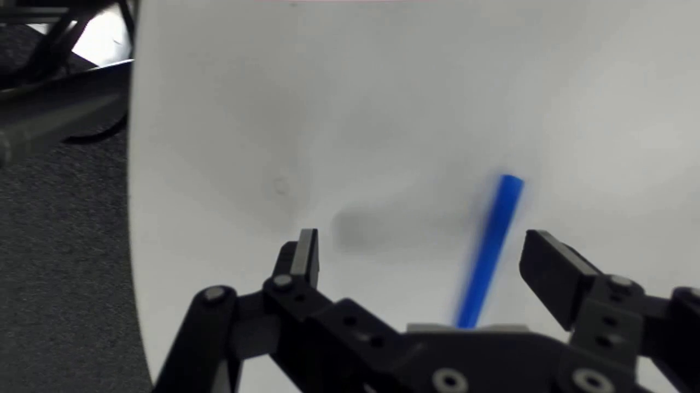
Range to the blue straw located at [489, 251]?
17.2 cm
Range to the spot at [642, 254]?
17.0 cm
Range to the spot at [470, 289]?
18.2 cm
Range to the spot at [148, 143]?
15.5 cm
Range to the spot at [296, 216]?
16.8 cm
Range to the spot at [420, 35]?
13.4 cm
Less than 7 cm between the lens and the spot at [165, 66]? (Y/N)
N
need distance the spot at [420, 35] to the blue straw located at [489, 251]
10.0 cm
